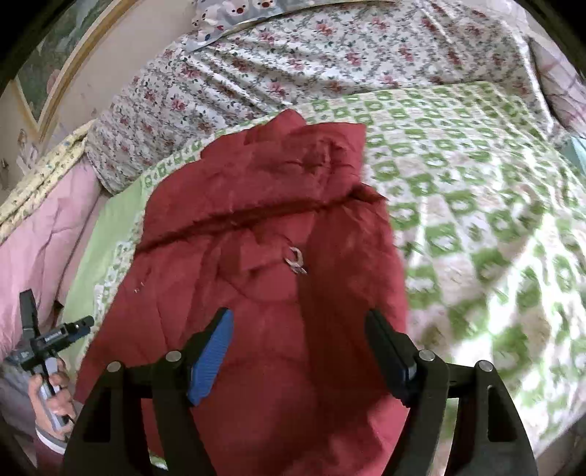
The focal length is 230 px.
Prompt: How far into the scene is the point at (298,170), counting from the camera in m? No need to be exact. Use a full sentence.
Response: The camera is separated from the point at (298,170) by 0.28 m.

Prompt: How far into the scene is the point at (370,280), counting from the camera in m? No need to be exact. Use a full sentence.
Response: The camera is separated from the point at (370,280) by 0.16 m.

Prompt: How far into the scene is the point at (442,288), counting from the camera in m? No need to be exact. Use a full sentence.
Response: The camera is separated from the point at (442,288) by 0.17 m.

Prompt: How far into the scene is the point at (204,261), counting from the camera in m? No need to be exact. Use a full sentence.
Response: The camera is separated from the point at (204,261) by 0.30 m.

